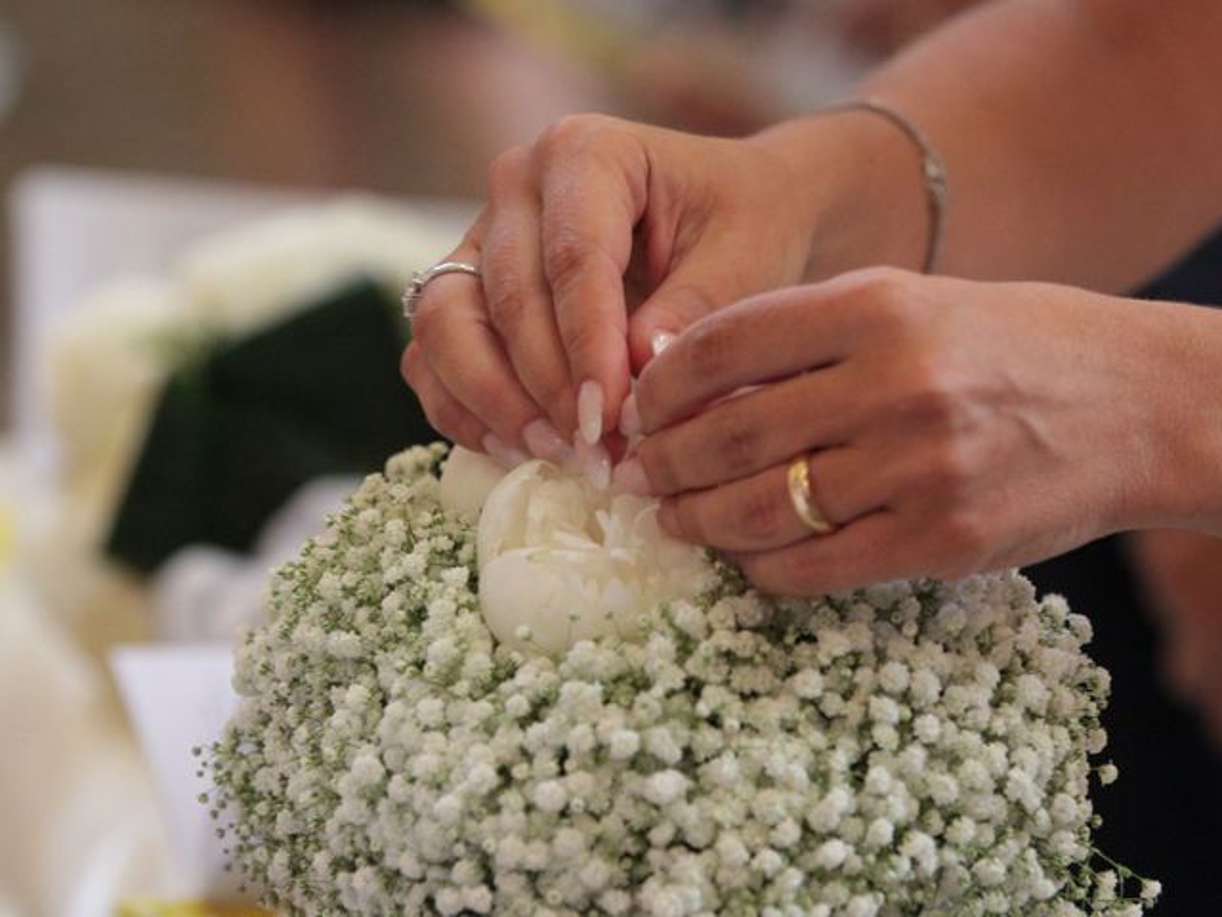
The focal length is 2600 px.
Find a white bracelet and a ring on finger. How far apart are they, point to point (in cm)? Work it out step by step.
White bracelet: at (927, 170), depth ≈ 78.7 cm
Ring on finger: at (806, 497), depth ≈ 57.6 cm
Offset across the image ≈ 10.9 cm
Depth offset = 78.7 − 57.6 = 21.1 cm
Straight-line distance = √(offset across the image² + depth offset²) = √(10.9² + 21.1²) = 23.7 cm
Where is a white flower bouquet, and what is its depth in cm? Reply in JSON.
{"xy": [650, 728], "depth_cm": 56.9}
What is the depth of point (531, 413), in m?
0.637
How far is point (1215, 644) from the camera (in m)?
0.851
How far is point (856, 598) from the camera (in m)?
0.598
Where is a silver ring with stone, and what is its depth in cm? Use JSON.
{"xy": [426, 277], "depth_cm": 67.4}
